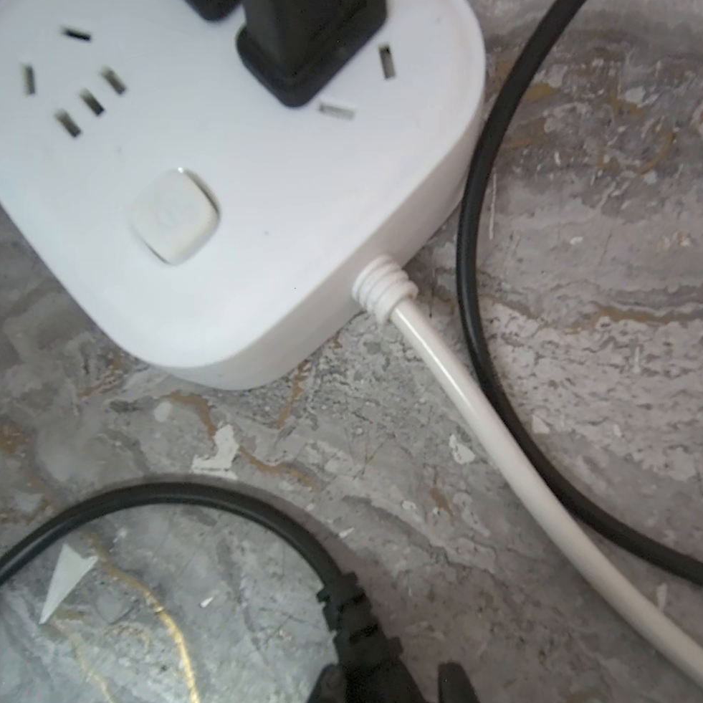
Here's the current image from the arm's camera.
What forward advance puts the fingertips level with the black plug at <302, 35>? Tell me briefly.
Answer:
About 0.046 m, forward only.
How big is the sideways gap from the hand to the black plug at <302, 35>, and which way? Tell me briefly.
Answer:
My estimate is 0.018 m left.
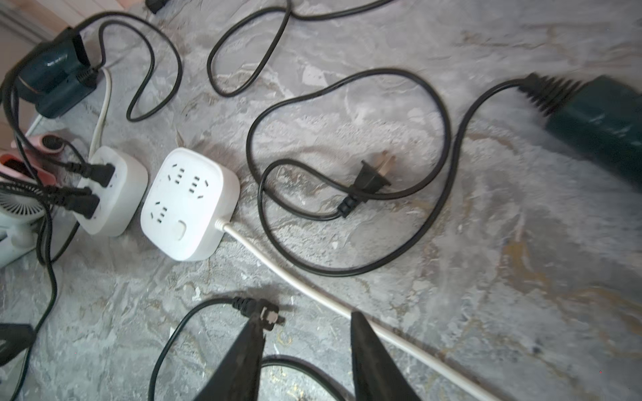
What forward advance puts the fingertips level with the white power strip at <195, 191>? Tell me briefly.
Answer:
About 0.142 m, forward only.
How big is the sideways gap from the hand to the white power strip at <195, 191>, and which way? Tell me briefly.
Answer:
My estimate is 0.115 m left.
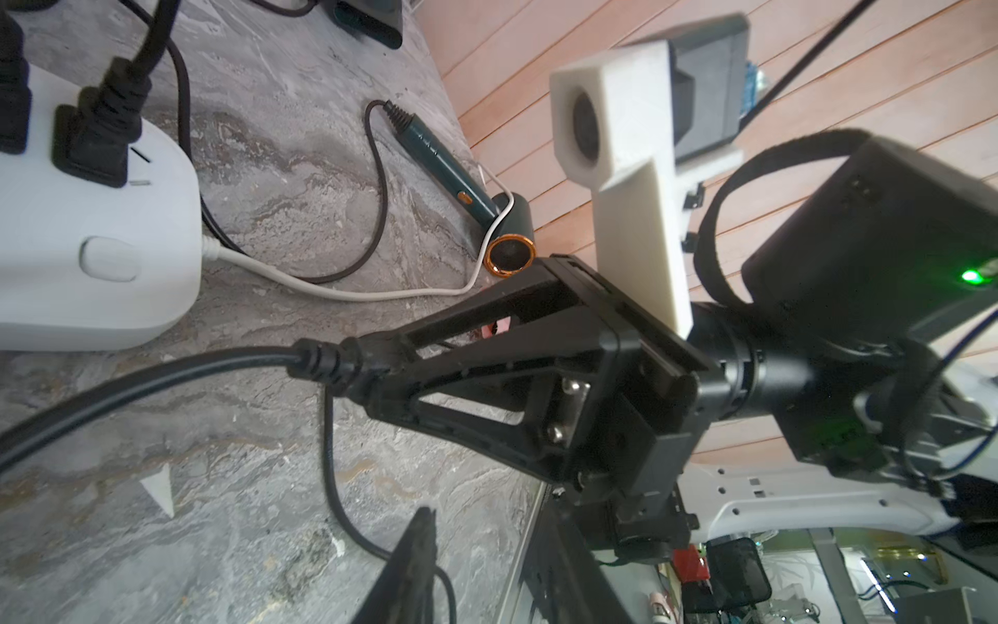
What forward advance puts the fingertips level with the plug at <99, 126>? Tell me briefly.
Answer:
About 0.077 m, forward only.
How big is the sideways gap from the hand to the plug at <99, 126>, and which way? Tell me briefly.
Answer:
My estimate is 0.139 m left.
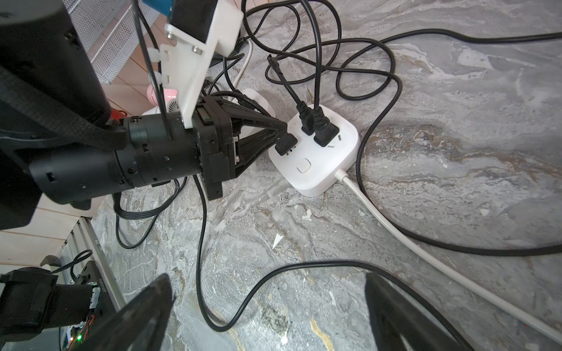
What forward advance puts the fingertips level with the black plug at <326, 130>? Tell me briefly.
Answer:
About 0.153 m, forward only.
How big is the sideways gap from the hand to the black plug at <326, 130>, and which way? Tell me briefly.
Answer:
My estimate is 0.062 m right.
